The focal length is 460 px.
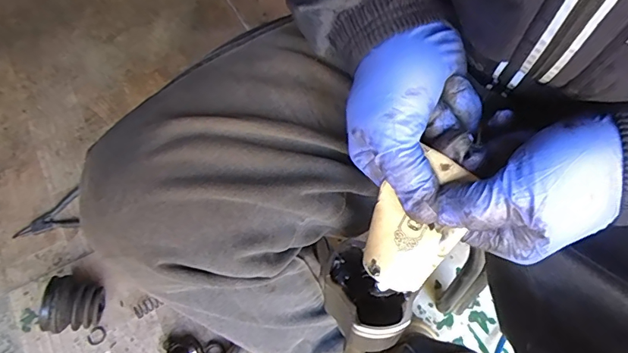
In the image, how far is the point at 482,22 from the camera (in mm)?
229

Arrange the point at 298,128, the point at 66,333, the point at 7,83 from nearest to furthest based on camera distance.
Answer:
the point at 298,128
the point at 66,333
the point at 7,83

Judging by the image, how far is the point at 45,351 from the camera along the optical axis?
733 millimetres

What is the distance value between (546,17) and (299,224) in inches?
8.57

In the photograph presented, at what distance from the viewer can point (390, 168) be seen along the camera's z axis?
266 mm

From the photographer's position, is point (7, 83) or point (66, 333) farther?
point (7, 83)

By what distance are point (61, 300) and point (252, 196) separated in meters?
0.544

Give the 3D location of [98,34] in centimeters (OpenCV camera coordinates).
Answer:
(-52.8, -34.9, 111.9)

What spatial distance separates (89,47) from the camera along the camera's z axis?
109.2 centimetres

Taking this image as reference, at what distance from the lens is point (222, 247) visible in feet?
0.984

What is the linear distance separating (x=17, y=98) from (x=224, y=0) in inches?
20.88

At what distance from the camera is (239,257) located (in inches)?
12.26

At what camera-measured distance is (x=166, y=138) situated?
28.7 cm

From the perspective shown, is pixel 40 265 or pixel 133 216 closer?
pixel 133 216

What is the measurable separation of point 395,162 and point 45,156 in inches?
35.11

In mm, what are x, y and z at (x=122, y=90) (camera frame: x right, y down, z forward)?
(-422, -190, 1004)

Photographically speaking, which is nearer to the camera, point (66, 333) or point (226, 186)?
point (226, 186)

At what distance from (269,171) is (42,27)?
1.137m

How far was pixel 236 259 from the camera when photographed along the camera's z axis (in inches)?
12.21

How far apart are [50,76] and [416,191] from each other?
3.505 ft

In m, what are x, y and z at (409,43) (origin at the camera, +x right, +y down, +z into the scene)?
(0.056, -0.078, 0.266)

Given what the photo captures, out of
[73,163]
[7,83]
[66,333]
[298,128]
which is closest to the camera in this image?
[298,128]

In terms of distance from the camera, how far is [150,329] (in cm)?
74.5
